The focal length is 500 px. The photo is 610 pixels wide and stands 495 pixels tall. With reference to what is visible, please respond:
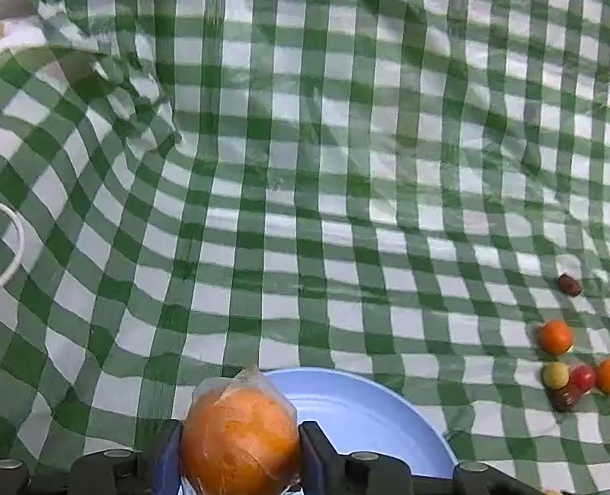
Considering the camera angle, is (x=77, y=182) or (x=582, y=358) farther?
(x=582, y=358)

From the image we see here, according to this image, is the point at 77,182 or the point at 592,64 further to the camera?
the point at 592,64

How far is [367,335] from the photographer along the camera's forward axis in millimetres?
440

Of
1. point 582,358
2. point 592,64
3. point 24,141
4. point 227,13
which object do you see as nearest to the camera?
point 24,141

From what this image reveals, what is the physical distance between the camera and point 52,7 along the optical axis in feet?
1.582

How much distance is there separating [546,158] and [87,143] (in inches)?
22.17

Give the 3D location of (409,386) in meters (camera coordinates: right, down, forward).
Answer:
(0.089, 0.113, 0.399)

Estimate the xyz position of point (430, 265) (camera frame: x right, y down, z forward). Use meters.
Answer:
(0.136, 0.018, 0.533)

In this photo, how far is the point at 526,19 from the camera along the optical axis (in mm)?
573

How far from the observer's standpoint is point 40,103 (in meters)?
0.369

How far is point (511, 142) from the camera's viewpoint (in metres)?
0.614

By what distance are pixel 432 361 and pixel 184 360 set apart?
8.48 inches

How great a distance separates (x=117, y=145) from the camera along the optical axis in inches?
18.16

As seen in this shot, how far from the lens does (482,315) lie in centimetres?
48.9

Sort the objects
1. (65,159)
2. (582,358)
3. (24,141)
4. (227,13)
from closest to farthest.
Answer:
(24,141) < (65,159) < (582,358) < (227,13)

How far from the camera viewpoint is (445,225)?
0.595 metres

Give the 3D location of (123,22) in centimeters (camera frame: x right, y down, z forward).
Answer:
(-20.6, -27.5, 52.6)

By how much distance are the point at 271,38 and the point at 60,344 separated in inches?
16.66

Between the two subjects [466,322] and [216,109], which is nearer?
[466,322]

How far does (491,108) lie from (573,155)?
148 mm

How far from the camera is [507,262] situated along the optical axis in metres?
0.567

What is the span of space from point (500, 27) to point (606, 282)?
35.2 centimetres

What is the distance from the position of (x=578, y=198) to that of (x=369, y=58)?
0.348 m
